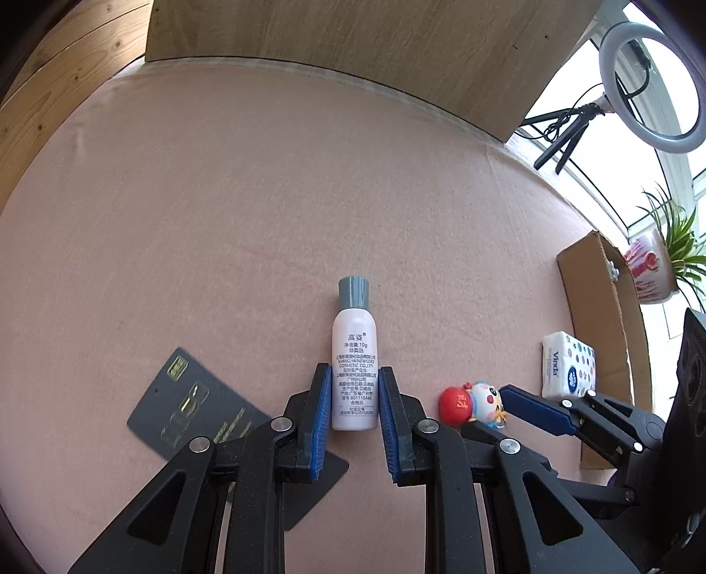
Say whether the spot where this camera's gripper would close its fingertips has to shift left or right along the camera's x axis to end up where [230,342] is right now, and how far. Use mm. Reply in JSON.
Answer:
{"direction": "left", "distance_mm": 58}

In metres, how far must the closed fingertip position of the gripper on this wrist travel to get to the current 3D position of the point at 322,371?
0.02

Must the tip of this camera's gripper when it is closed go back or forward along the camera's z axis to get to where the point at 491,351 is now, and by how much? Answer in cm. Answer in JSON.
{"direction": "forward", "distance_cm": 4.1}

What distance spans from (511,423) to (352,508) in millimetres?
126

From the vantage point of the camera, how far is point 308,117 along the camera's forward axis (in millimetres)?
191

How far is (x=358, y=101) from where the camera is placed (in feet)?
0.75

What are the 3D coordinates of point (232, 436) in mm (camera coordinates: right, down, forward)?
(-55, 61, 103)

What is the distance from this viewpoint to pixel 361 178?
0.600 feet

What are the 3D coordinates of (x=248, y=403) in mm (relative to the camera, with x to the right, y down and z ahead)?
(-48, 46, 110)

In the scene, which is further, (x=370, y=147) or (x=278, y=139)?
(x=370, y=147)

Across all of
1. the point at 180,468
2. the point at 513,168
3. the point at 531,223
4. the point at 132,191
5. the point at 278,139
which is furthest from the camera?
the point at 513,168

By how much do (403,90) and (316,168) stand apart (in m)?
0.23

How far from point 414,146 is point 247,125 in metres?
0.15

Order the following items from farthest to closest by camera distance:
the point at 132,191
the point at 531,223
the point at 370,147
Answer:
the point at 531,223, the point at 370,147, the point at 132,191

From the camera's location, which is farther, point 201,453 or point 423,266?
point 423,266

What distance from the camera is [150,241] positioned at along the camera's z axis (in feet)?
0.38

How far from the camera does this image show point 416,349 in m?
0.15

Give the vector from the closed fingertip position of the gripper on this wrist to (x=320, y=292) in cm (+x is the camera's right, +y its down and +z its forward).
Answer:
(-1.8, -4.0, 1.2)

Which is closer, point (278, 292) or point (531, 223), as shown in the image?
point (278, 292)

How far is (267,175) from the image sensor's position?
156 millimetres

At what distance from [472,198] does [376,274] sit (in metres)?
0.14

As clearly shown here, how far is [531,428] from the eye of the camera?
16.4 centimetres

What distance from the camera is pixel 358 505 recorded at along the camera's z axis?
0.11 meters

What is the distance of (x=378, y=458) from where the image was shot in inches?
4.82

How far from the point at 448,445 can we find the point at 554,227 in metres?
0.36

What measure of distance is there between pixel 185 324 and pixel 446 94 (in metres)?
0.39

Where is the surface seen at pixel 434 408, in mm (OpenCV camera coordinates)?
(46, 61, 142)
